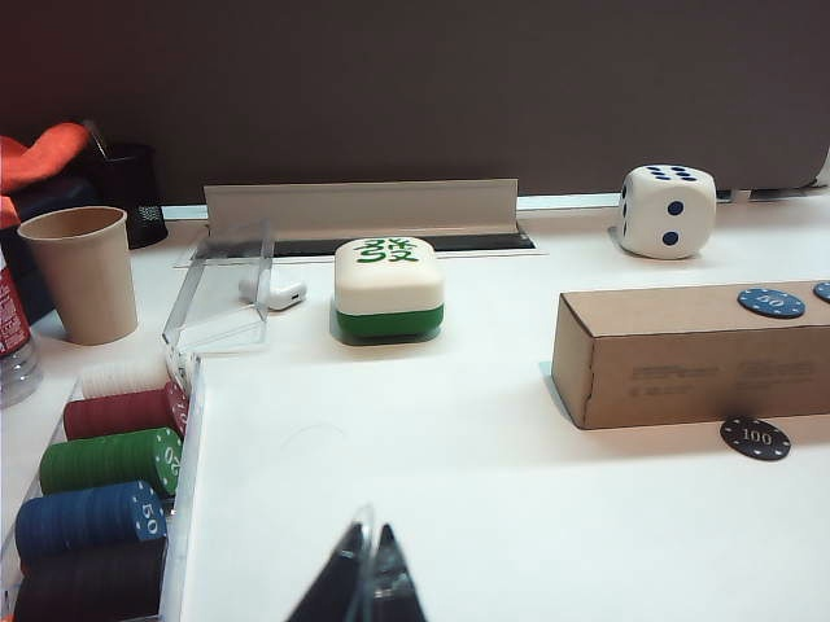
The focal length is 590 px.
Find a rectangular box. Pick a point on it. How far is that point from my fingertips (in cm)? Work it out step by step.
Where the fingertips would meet: pixel (368, 548), depth ≈ 9.5 cm
Rectangular box: pixel (686, 364), depth ≈ 36.1 cm
Forward = object depth - fingertip depth = 36.1 - 9.5 = 26.6 cm
Right of the fingertips ≈ 16.9 cm
Down from the fingertips ≈ -0.6 cm
Distance = √(forward² + right² + down²) = √(26.6² + 16.9² + (-0.6)²) = 31.5 cm
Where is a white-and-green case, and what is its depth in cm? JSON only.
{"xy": [388, 287], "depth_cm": 45.0}
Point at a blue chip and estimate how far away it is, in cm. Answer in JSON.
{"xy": [769, 302], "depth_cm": 37.8}
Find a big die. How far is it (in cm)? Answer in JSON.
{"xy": [668, 209], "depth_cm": 60.2}
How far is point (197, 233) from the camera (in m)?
0.709
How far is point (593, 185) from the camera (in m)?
0.767
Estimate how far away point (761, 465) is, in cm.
34.5
